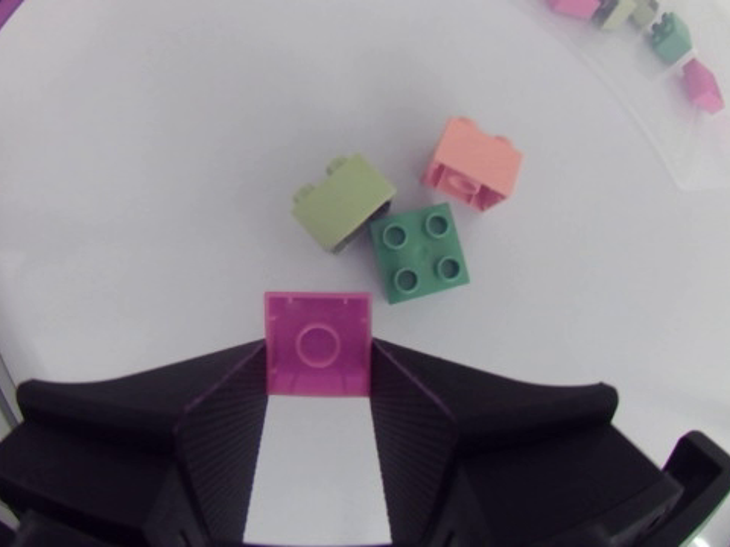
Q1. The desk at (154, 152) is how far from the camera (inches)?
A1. 6 inches.

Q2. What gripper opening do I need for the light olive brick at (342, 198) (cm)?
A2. 2 centimetres.

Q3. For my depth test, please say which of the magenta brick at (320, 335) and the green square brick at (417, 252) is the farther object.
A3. The green square brick.

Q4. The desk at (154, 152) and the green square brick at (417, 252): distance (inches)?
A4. 5 inches.

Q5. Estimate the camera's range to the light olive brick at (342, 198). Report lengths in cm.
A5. 11 centimetres.

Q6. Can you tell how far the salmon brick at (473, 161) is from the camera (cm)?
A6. 11 centimetres.

